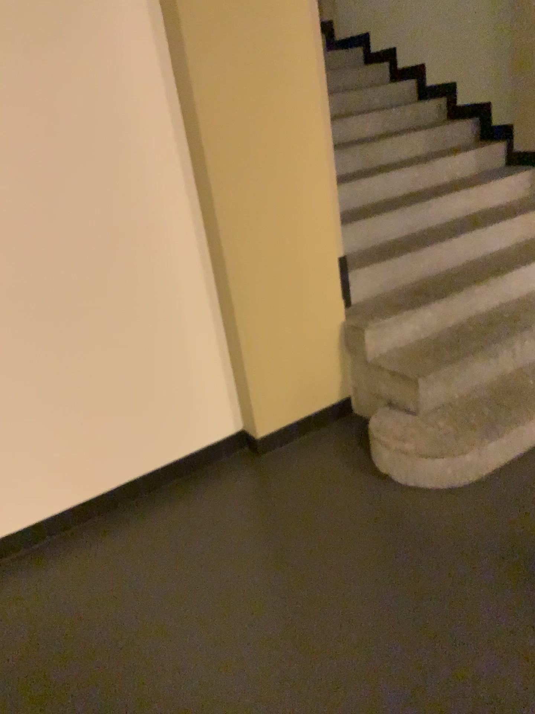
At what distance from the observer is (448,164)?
12.6ft

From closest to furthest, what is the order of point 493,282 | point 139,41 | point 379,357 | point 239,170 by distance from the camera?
1. point 139,41
2. point 239,170
3. point 379,357
4. point 493,282

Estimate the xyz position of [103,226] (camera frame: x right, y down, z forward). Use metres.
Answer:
(-0.59, -0.44, 2.16)

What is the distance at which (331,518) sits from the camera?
2.18 meters

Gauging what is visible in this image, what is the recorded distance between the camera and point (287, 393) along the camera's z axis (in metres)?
2.65

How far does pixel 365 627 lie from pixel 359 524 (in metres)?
0.45

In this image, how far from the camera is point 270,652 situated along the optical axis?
168cm

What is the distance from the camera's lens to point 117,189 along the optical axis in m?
2.16

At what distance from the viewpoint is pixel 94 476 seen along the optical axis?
2.38 metres

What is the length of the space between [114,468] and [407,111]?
3.32 meters

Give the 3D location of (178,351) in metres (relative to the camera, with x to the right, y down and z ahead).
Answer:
(-0.36, 0.01, 2.44)

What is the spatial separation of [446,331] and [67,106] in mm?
1831

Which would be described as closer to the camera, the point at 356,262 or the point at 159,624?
the point at 159,624

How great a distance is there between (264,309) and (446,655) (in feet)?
4.61

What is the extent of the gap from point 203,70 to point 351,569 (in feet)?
5.78

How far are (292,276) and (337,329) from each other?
34cm

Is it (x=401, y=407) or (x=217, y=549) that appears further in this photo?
(x=401, y=407)

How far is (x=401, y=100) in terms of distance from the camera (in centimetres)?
446

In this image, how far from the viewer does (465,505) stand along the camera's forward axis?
6.98 ft

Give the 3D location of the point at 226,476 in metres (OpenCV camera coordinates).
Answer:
(-0.17, 0.54, 2.55)

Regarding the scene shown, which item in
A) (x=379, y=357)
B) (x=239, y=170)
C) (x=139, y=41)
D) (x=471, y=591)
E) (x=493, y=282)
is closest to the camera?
(x=471, y=591)

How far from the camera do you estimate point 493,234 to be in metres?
3.35

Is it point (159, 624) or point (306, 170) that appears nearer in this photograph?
point (159, 624)
